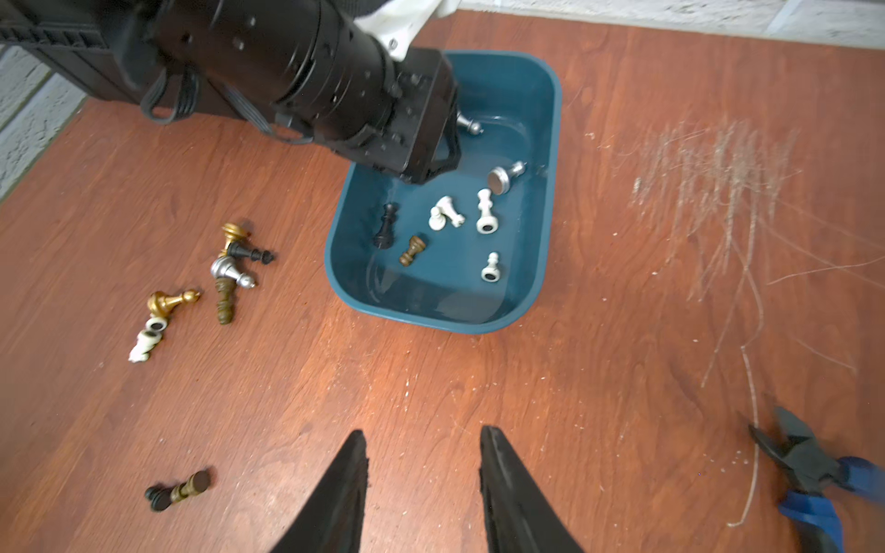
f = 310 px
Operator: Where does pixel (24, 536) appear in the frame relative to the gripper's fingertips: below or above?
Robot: Pixel (24, 536) appears below the gripper's fingertips in the frame.
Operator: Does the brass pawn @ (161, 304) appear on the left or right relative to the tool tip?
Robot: Left for the brass pawn @ (161, 304).
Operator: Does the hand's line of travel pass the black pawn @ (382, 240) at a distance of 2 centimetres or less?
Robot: no
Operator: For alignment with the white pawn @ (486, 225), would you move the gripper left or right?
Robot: The answer is right.
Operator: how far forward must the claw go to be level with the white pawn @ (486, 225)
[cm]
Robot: It's 21.7 centimetres.
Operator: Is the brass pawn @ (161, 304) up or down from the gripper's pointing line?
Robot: It's down.
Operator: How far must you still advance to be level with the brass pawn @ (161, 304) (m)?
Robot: Close to 0.196 metres.
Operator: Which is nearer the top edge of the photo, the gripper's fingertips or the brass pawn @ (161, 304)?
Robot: The brass pawn @ (161, 304) is nearer the top of the photo than the gripper's fingertips.
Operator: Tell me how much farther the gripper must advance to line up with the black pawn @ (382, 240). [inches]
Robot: Roughly 8.5 inches.
